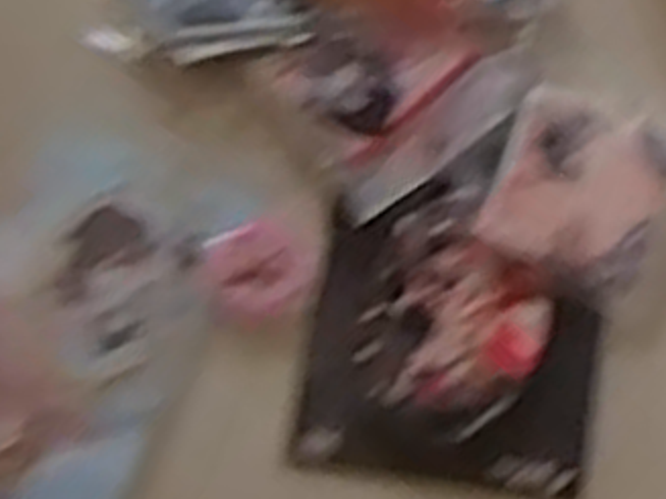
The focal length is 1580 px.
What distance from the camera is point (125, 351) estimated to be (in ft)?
1.765

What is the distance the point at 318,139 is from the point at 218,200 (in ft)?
0.130

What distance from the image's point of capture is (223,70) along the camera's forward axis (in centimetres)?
54.8

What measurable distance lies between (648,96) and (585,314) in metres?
0.079

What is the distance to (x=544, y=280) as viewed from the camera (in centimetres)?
53.3

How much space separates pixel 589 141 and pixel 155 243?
151 mm

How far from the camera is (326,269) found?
1.785 ft

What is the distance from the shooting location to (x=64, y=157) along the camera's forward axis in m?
0.557

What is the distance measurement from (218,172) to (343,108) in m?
0.047

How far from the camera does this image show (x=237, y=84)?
54.8 centimetres

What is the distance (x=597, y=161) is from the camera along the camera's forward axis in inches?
20.95

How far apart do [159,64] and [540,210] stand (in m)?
0.140

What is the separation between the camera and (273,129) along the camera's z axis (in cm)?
54.5

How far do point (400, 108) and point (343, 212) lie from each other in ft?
0.135

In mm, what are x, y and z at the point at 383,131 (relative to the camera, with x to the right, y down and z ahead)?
(17, -40, 540)

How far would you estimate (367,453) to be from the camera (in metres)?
0.531

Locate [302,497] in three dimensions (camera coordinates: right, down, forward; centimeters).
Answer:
(-1.4, 12.1, 79.0)

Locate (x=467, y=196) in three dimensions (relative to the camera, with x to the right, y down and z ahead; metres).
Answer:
(0.045, -0.018, 0.533)
